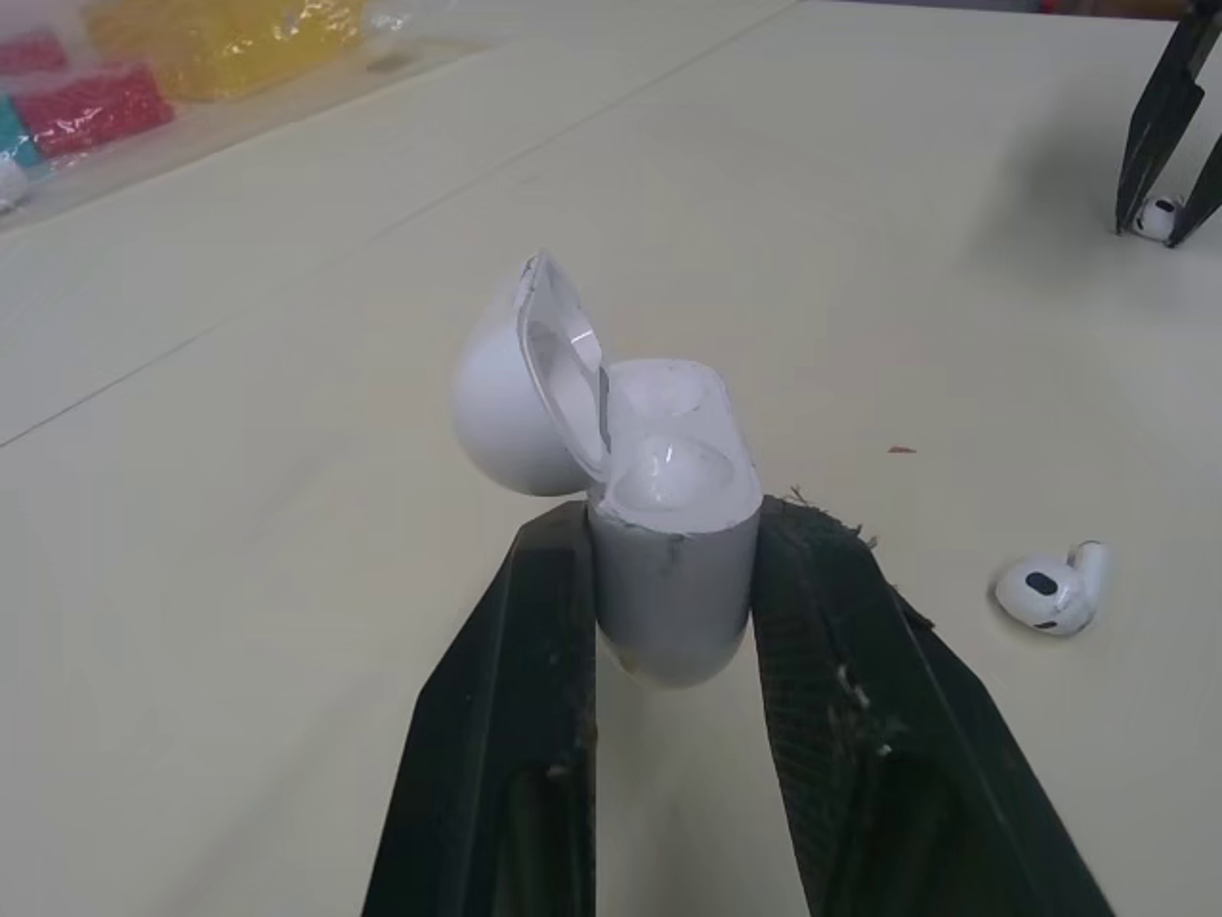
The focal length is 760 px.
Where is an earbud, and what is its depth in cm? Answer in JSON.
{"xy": [1051, 593], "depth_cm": 15.1}
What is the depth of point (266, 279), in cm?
29.3
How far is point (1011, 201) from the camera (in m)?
0.303
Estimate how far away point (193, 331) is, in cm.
26.7
